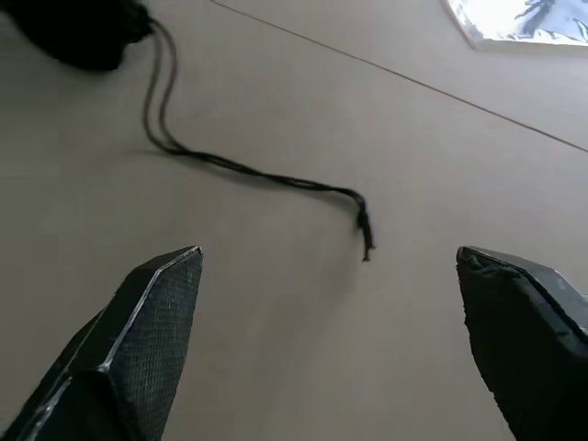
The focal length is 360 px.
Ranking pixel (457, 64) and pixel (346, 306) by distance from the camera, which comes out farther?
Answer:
Between pixel (457, 64) and pixel (346, 306), the greater distance from the camera belongs to pixel (457, 64).
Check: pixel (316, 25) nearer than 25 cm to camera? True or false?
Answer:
false
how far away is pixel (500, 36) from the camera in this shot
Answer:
Pixel (500, 36) has a depth from the camera of 34.5 cm.
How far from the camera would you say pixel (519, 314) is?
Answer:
The picture puts pixel (519, 314) at a depth of 7.0 cm.
